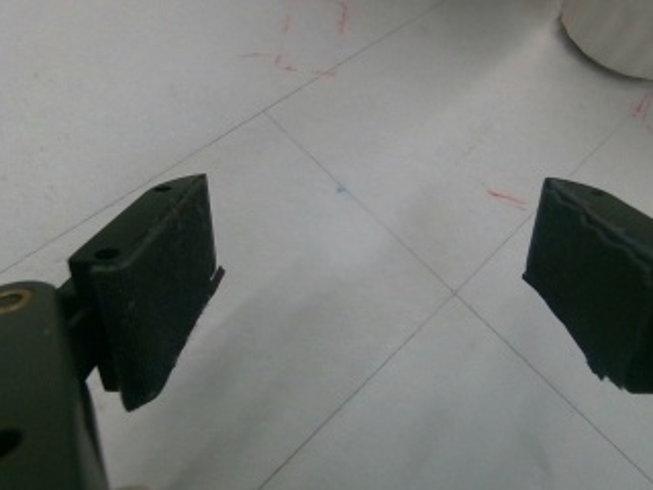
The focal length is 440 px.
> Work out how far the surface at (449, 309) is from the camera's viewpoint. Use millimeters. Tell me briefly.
Somewhere near 134 millimeters.
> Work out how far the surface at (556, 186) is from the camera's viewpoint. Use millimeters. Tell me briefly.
Somewhere near 93 millimeters.
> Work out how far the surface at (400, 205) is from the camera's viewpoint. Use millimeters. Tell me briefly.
Somewhere near 149 millimeters.
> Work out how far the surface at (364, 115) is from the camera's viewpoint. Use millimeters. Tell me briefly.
Somewhere near 165 millimeters.
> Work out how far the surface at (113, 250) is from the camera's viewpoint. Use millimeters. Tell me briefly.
Somewhere near 74 millimeters.
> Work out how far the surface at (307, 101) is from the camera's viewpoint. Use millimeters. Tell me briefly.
Somewhere near 167 millimeters.
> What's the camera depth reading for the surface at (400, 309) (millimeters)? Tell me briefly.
About 133 millimeters.
